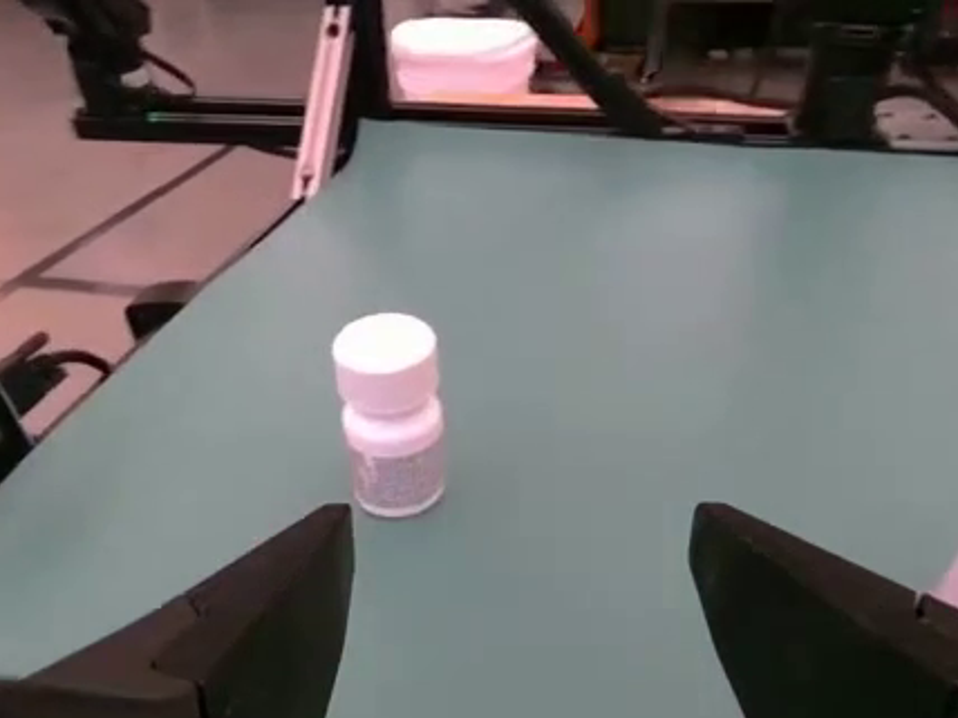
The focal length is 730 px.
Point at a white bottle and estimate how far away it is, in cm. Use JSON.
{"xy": [386, 345], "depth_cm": 23.4}
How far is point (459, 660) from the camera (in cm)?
21.6
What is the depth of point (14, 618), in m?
0.231
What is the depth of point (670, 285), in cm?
39.2
